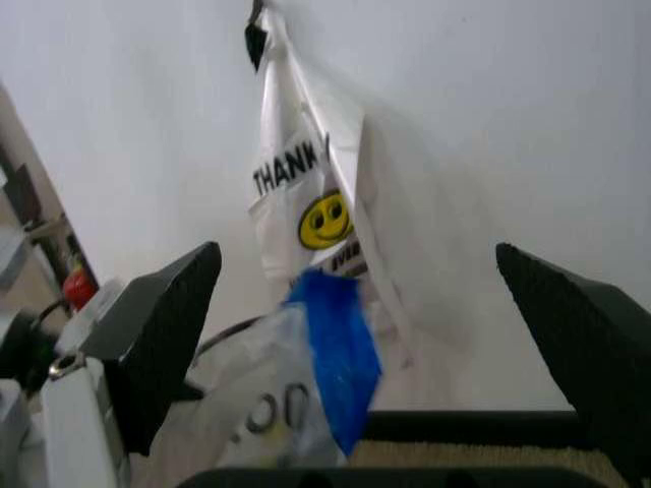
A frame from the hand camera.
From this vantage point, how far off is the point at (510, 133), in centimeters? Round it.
40cm
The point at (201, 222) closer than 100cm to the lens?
Yes
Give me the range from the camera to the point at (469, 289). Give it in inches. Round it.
19in
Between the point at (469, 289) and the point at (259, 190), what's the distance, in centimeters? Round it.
34cm
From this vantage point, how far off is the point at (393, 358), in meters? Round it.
0.57m
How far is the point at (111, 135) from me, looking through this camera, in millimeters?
723mm
